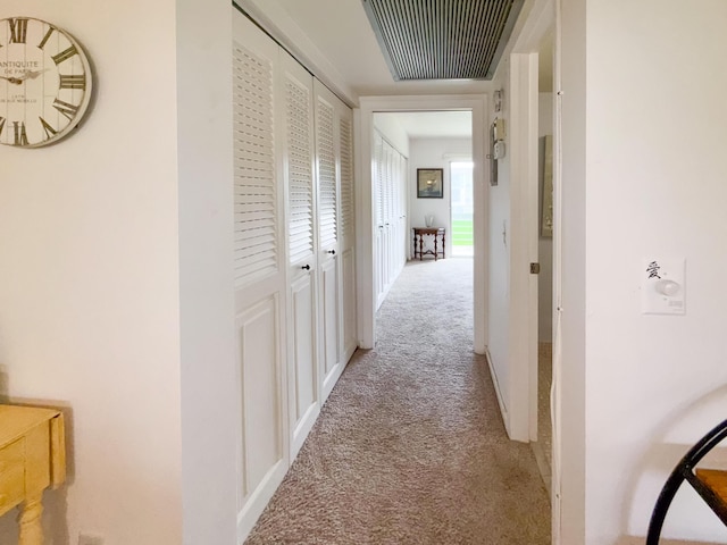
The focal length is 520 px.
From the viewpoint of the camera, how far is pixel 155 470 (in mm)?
1241

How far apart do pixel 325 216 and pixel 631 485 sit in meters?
2.24

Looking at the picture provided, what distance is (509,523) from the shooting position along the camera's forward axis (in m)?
1.93

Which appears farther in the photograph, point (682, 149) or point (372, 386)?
point (372, 386)

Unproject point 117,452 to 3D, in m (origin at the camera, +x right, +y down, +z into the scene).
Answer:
(-0.60, 0.44, 1.26)

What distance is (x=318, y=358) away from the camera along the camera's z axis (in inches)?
115

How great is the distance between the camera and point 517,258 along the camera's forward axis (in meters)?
2.53

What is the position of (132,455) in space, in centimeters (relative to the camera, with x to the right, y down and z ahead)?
(-56, 44, 125)

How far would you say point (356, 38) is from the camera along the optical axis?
2562mm

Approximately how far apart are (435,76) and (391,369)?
2.01 m

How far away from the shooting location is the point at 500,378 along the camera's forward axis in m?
3.11

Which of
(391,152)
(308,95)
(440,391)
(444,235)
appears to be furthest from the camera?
(444,235)

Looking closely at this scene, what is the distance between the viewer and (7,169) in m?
1.26

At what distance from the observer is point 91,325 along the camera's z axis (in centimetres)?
125

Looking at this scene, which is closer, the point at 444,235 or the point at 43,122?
the point at 43,122

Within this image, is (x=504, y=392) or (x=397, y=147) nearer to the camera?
(x=504, y=392)

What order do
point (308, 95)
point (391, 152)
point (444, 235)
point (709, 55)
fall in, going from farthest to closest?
1. point (444, 235)
2. point (391, 152)
3. point (308, 95)
4. point (709, 55)

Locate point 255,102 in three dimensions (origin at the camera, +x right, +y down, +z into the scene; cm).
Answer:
(-40, -63, 194)

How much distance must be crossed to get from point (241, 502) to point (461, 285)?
571cm

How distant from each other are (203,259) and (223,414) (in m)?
0.46

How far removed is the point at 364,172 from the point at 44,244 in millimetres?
2936

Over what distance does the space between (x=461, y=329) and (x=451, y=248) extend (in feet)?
18.0

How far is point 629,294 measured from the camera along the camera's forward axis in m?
1.18
